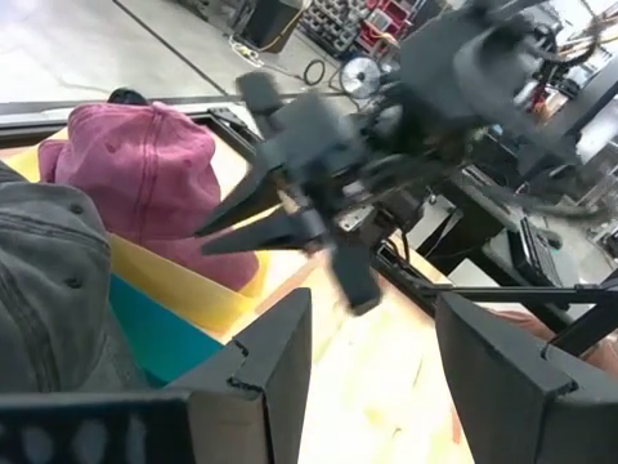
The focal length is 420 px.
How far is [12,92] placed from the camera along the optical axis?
6.267ft

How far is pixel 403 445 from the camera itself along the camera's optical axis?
1.499 ft

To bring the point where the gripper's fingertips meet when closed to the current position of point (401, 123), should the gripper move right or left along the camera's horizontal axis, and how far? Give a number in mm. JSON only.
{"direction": "right", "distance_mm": 39}

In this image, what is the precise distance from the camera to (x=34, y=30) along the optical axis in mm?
2381

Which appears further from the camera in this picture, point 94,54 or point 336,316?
point 94,54

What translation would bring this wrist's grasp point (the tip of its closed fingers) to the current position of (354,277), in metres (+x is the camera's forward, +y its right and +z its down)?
(0.143, 0.009, 0.008)

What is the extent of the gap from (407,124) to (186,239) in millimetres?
258

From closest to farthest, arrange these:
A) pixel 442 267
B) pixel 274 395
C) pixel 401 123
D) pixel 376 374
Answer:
pixel 274 395
pixel 401 123
pixel 376 374
pixel 442 267

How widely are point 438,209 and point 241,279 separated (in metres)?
0.686

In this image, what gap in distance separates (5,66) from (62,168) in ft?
7.052

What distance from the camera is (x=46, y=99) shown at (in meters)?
2.000

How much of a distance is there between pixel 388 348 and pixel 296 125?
1.331 ft

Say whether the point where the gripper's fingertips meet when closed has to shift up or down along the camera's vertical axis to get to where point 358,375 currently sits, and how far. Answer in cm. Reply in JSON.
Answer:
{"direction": "down", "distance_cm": 15.4}

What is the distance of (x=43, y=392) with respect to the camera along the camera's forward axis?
0.800ft

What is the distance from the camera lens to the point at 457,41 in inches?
8.37

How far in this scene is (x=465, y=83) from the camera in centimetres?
21.0

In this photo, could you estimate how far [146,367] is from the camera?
0.356 metres

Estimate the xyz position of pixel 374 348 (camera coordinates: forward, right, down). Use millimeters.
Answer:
(555, 88, 157)

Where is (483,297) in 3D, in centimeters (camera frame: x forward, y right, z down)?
(67.3, 29.2, 10.9)

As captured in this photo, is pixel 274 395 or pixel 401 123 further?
pixel 401 123

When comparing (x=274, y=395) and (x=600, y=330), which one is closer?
(x=274, y=395)

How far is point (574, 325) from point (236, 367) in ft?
2.360

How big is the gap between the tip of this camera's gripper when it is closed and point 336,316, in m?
0.466

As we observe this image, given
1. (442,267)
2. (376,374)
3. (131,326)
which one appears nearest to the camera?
(131,326)

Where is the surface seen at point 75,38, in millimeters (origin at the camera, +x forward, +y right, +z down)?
(2566, -1372, -1144)

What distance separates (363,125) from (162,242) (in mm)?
231

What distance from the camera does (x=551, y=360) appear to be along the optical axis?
0.216 feet
